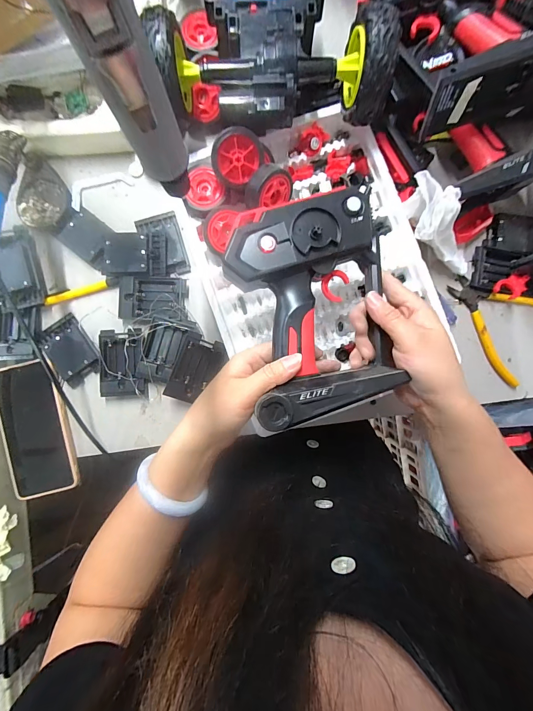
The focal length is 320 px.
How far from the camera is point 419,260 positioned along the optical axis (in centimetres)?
37.2

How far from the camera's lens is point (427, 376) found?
0.868ft

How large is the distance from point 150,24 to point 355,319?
0.33 meters

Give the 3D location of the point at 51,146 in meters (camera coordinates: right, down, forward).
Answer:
(-0.272, -0.265, 0.400)

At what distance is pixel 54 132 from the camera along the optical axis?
15.13 inches

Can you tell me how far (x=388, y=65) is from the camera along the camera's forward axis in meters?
0.30

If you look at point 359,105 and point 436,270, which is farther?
point 436,270

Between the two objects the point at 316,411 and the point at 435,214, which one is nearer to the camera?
the point at 316,411

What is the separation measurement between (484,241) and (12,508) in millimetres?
685

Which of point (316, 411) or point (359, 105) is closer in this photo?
point (316, 411)

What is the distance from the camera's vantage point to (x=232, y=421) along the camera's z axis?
0.857ft

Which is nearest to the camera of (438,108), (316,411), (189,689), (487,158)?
(189,689)

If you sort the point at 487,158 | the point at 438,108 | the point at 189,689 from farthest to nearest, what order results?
the point at 487,158 > the point at 438,108 > the point at 189,689

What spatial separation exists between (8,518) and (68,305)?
267mm

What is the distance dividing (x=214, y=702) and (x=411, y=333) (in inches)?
10.18

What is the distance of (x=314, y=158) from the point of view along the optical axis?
0.40 metres

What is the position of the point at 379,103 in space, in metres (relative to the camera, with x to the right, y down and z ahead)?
(0.116, -0.257, 0.324)

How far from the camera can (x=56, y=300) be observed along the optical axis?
15.87 inches

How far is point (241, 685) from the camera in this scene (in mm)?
144

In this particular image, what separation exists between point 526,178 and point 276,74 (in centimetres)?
29.1

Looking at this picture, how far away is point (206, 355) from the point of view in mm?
394

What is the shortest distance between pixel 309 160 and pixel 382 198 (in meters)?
0.10

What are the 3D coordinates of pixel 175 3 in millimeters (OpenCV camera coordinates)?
(-124, -478, 430)
